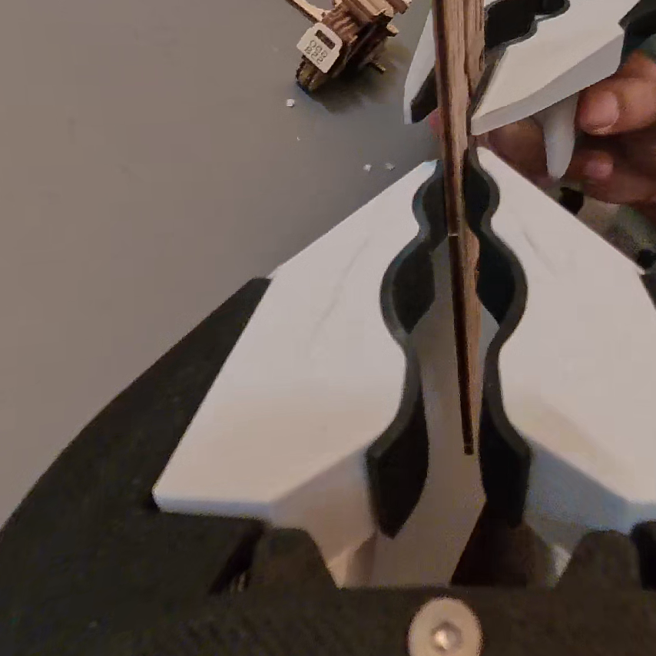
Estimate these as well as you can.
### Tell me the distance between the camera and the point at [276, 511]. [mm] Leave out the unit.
70

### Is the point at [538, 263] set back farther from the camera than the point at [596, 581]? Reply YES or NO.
YES.

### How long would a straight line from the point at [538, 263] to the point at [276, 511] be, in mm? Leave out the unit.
52

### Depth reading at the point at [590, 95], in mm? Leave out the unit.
201

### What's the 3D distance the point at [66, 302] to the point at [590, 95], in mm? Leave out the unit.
179

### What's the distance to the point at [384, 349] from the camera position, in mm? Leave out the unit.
84

